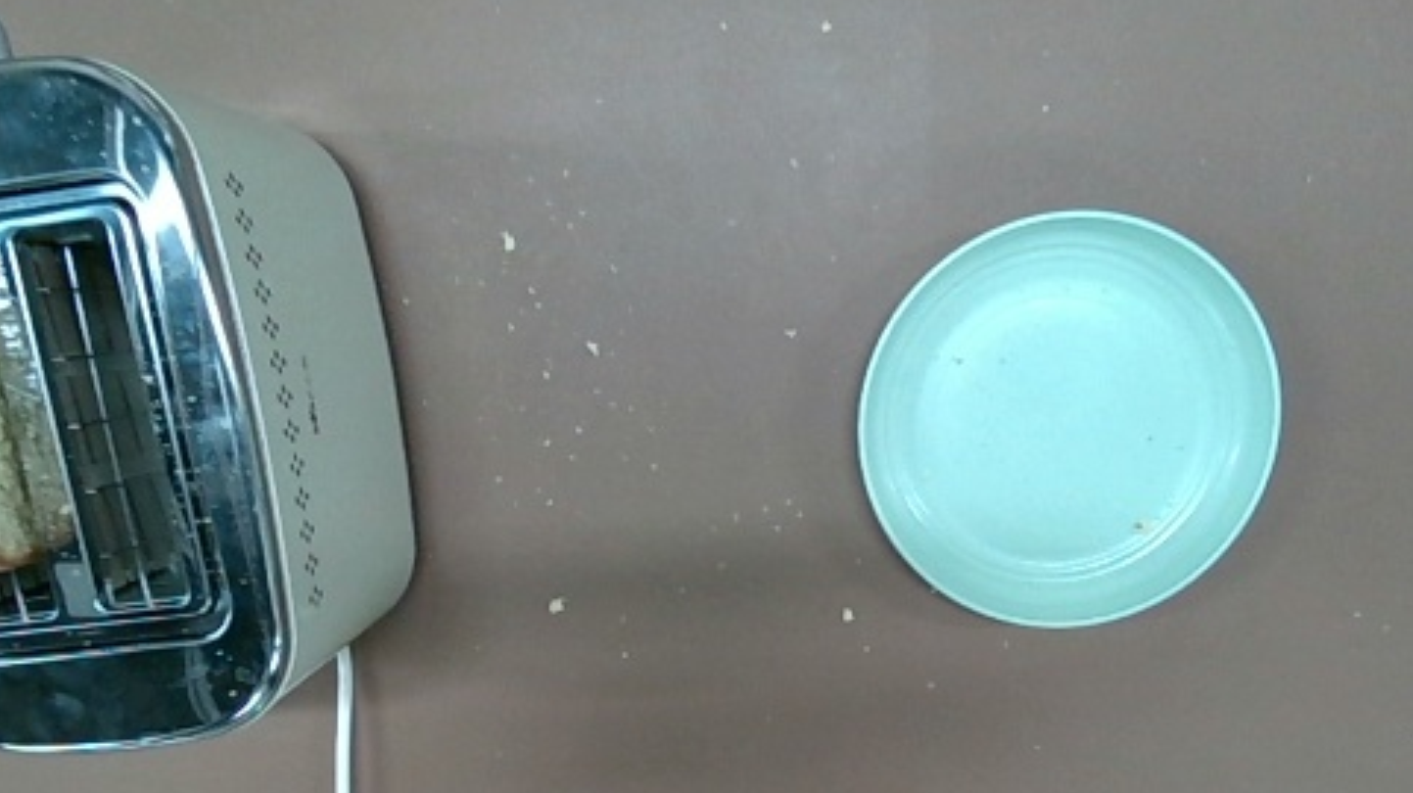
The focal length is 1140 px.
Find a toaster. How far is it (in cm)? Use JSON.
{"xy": [165, 248], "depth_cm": 38.8}
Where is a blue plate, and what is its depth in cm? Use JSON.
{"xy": [1073, 403], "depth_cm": 55.2}
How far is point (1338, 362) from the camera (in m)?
0.546
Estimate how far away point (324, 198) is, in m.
0.503
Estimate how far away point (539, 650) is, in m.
0.601
